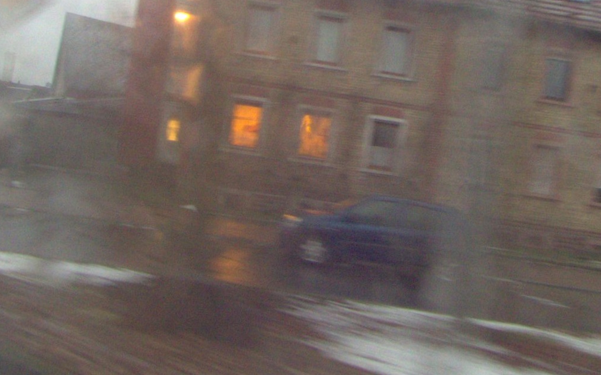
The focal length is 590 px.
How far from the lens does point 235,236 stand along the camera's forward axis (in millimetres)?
6318

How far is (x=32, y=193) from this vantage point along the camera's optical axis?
14566 millimetres

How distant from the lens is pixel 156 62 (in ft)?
16.2

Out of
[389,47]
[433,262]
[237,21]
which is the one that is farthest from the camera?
[389,47]

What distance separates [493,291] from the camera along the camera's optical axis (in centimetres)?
607

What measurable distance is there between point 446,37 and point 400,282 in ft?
19.6

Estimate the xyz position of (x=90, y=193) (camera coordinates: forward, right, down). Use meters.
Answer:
(5.95, -2.07, 0.05)

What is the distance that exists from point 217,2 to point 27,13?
171 cm

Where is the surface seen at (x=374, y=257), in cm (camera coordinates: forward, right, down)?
(1084, 138, 124)

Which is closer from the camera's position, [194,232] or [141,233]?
[141,233]

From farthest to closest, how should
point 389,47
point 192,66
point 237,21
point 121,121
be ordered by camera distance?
point 389,47
point 192,66
point 237,21
point 121,121

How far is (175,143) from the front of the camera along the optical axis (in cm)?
550

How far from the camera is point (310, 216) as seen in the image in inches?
246

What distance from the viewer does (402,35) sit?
6248 mm

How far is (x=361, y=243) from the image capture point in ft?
35.3

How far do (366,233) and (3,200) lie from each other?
8096 millimetres

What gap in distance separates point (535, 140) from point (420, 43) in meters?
1.56

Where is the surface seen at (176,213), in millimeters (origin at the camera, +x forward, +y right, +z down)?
(6074, -1249, 257)

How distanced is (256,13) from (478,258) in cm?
336

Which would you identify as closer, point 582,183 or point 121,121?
point 121,121

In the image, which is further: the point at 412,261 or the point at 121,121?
the point at 412,261

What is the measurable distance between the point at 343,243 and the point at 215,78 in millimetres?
5620

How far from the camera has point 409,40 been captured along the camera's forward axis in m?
6.31
